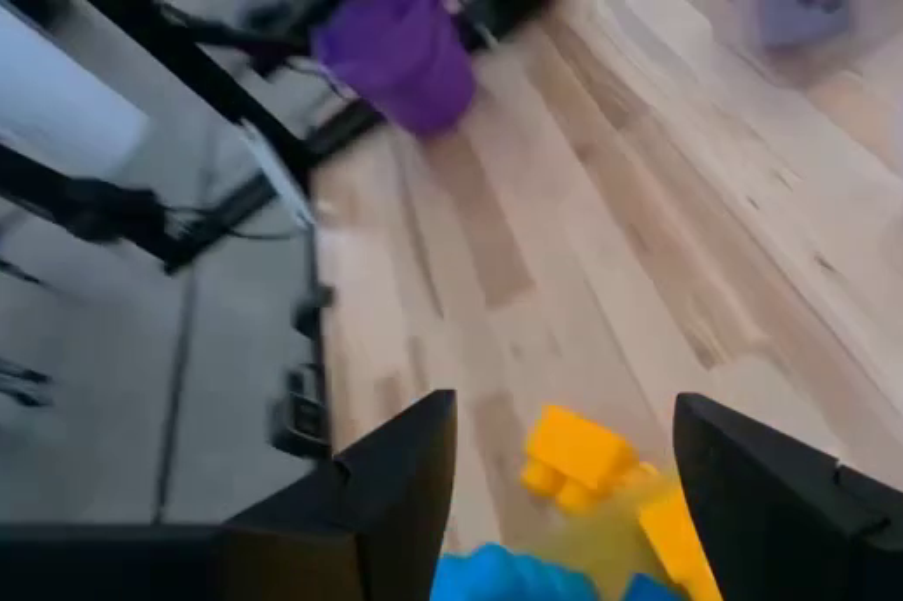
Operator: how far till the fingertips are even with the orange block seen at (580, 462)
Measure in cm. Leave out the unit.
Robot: 21.3
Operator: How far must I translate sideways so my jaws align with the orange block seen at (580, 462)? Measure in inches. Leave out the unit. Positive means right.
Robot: 1.2
